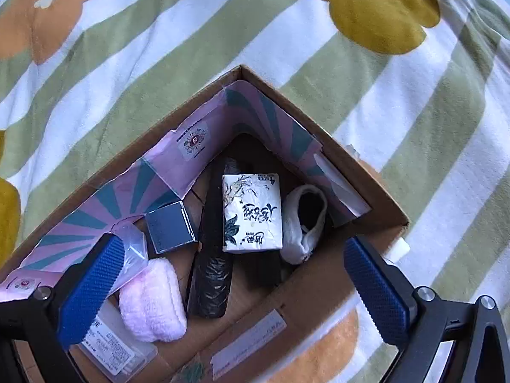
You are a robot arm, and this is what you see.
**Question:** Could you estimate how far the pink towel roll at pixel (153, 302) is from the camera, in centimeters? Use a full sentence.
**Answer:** In camera coordinates, the pink towel roll at pixel (153, 302) has a depth of 19.1 centimeters.

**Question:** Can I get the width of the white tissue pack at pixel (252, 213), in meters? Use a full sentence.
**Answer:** The true width of the white tissue pack at pixel (252, 213) is 0.046 meters.

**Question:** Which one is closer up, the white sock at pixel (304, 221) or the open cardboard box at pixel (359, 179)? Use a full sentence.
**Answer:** Comparing the white sock at pixel (304, 221) with the open cardboard box at pixel (359, 179), the nearer to the camera is the open cardboard box.

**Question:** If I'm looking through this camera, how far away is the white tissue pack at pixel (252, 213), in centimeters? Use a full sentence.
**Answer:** From the lens, the white tissue pack at pixel (252, 213) is about 20.1 centimeters away.

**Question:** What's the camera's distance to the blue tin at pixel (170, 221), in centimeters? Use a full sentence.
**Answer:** The blue tin at pixel (170, 221) lies at roughly 21.7 centimeters from the camera.

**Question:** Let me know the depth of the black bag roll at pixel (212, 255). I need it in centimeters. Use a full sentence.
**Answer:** The black bag roll at pixel (212, 255) is at a depth of 21.4 centimeters.

